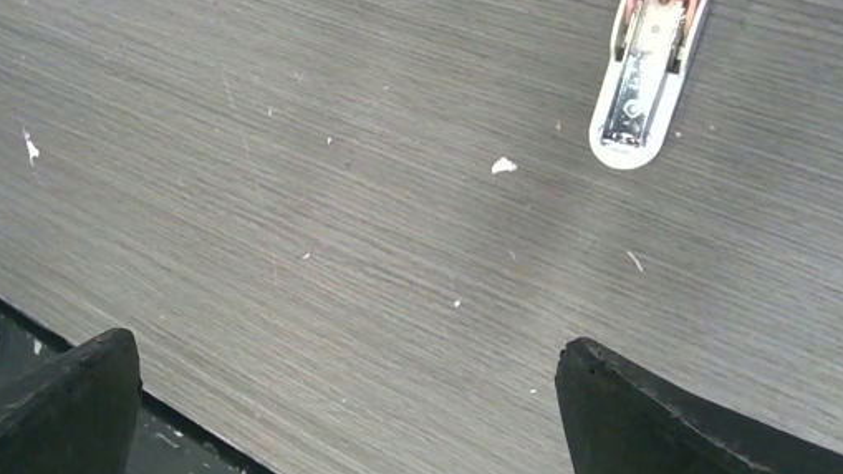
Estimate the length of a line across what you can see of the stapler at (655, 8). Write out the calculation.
Physical size ≈ 2.8 cm
Edge pixels: (621, 1), (704, 19)
Size in the image = √((704 − 621)² + (19 − 1)²) = 85 px
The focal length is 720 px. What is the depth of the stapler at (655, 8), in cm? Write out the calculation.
Distance = focal length × physical size ÷ size in the image = 720 × 2.8 ÷ 85 = 23.7 cm
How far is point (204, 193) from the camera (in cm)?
36.8
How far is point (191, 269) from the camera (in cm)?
38.0
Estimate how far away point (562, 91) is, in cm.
28.4
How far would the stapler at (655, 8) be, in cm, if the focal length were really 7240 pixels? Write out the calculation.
Distance = focal length × physical size ÷ size in the image = 7240 × 2.8 ÷ 85 = 238.5 cm
